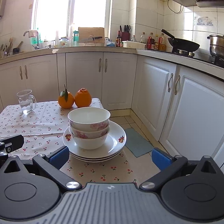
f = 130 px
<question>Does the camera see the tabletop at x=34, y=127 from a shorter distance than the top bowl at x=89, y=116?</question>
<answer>No.</answer>
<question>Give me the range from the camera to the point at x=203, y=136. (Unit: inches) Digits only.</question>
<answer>24.0</answer>
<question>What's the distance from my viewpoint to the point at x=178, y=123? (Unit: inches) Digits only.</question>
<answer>32.7</answer>
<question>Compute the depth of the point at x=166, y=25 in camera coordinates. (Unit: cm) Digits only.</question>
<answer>133.5</answer>
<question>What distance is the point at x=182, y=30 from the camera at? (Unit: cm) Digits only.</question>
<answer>111.1</answer>
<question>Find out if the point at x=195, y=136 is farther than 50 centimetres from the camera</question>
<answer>Yes.</answer>
